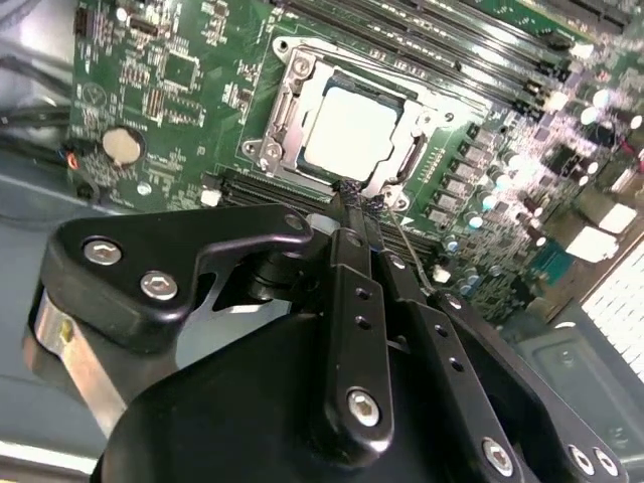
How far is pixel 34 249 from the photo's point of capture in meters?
0.19

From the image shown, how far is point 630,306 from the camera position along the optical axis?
206 millimetres

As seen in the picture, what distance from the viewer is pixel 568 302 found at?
242 millimetres

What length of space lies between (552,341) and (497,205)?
8.4cm

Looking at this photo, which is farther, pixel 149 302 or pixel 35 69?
pixel 35 69

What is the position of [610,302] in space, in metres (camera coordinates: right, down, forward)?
(0.160, 0.035, 0.217)

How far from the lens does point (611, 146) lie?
203 mm

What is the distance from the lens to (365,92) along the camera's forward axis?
203 millimetres

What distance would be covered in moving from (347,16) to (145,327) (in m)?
0.17

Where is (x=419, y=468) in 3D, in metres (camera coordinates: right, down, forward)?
(0.016, 0.037, 0.065)

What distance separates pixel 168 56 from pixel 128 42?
0.065ft

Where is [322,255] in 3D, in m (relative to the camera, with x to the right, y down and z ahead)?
(0.001, 0.004, 0.115)

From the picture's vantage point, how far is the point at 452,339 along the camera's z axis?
0.09 metres

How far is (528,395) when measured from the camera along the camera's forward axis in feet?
0.30

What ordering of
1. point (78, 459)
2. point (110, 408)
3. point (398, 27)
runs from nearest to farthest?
point (110, 408) < point (78, 459) < point (398, 27)

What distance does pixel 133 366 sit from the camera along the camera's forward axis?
2.68 inches

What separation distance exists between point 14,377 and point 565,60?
266mm

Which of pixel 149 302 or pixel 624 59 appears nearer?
pixel 149 302

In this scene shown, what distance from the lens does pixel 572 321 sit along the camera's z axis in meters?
0.23

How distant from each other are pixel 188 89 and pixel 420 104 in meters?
0.12

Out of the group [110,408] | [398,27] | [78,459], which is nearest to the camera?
[110,408]

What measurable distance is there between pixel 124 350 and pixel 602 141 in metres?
0.24

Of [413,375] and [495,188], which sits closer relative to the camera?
[413,375]
